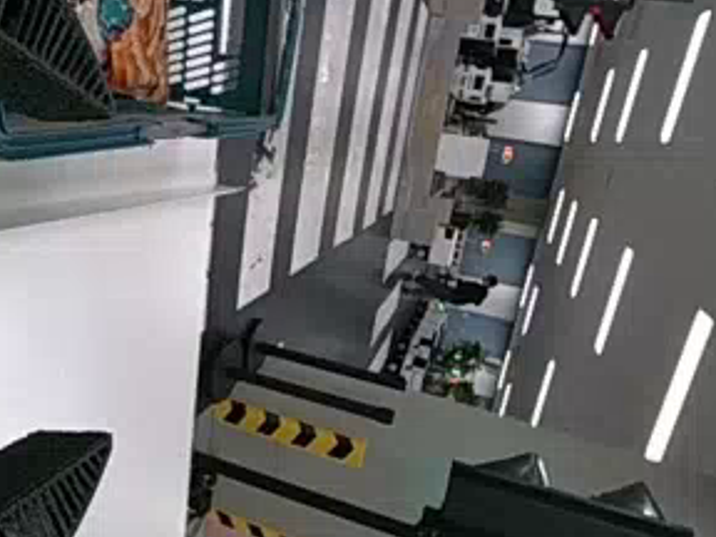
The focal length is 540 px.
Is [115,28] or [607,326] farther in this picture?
[607,326]

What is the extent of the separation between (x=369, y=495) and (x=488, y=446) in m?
0.692

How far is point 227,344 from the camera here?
2673mm

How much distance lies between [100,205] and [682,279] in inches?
195.04

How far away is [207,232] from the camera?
69.7 cm

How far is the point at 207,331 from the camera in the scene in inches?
97.75

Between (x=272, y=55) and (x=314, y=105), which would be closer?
(x=272, y=55)

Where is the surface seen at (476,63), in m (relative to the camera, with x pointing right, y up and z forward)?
(1.848, 3.251, 8.723)

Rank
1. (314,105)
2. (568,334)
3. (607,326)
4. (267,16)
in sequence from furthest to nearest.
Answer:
(568,334)
(607,326)
(314,105)
(267,16)

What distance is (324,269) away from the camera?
13.824 feet

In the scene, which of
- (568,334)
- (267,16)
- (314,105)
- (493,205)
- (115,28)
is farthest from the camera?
(493,205)

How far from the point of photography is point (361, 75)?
401.9cm

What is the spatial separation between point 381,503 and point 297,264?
1596 mm

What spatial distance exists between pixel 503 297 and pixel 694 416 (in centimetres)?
1198.1

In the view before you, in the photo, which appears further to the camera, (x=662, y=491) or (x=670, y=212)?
(x=670, y=212)

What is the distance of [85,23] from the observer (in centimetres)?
29.6

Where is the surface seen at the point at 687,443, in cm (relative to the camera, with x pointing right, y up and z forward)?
(218.3, -117.1, 372.6)

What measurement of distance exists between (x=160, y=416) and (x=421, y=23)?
5825 millimetres

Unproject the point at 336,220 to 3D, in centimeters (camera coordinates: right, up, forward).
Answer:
(-17.3, 37.7, 421.3)

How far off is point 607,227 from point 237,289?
6.357 m

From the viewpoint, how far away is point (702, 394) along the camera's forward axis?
3.703m

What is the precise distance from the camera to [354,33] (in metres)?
3.623

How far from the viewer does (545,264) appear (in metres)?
12.325
